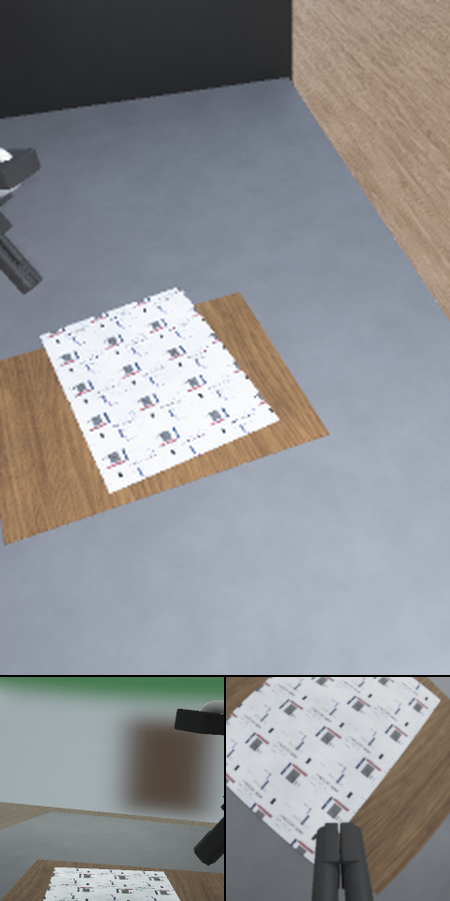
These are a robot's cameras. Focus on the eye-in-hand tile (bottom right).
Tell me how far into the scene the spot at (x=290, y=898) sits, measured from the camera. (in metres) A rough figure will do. 0.23
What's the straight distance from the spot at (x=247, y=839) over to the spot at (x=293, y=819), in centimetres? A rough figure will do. 6
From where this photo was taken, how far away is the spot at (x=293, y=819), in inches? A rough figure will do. 10
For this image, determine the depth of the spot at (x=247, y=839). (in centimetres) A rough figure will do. 23
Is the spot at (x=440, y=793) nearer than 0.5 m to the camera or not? Yep.
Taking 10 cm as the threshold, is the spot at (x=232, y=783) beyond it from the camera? Yep.
